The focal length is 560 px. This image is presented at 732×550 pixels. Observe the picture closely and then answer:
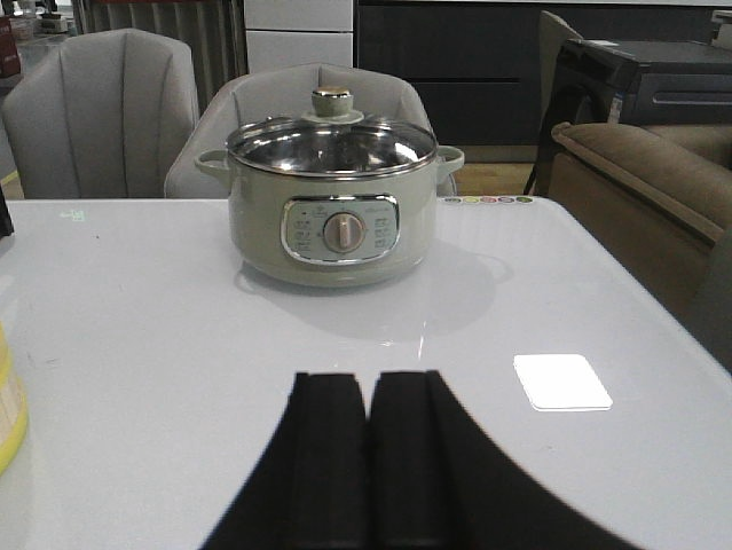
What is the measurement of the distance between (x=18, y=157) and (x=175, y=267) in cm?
99.6

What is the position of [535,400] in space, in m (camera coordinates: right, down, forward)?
(0.142, 0.105, 0.479)

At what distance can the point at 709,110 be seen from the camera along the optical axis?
66.79 inches

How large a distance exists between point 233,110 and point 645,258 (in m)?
0.937

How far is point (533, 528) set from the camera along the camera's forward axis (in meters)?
0.073

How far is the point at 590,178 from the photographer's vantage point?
1.517 m

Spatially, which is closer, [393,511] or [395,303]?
[393,511]

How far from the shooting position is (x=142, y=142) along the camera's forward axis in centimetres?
143.1

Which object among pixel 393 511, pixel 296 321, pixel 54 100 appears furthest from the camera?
pixel 54 100

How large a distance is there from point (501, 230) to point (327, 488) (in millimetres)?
732

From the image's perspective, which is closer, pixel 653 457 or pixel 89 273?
pixel 653 457

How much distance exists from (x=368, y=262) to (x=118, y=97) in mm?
1142

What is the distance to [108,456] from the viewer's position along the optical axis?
16.45 inches

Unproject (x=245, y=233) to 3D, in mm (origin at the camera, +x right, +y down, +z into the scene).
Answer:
(-130, -45, 608)

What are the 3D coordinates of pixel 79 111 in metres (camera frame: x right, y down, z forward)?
(-0.726, -0.414, 1.427)

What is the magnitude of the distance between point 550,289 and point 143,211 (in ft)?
1.858

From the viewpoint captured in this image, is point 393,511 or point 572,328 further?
point 572,328

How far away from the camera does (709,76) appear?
65.13 inches

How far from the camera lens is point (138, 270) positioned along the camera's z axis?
662mm

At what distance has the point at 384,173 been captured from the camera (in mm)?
560

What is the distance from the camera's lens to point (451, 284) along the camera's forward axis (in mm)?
651

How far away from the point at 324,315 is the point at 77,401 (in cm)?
23.6

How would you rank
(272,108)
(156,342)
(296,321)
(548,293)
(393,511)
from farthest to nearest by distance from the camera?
1. (272,108)
2. (548,293)
3. (296,321)
4. (156,342)
5. (393,511)
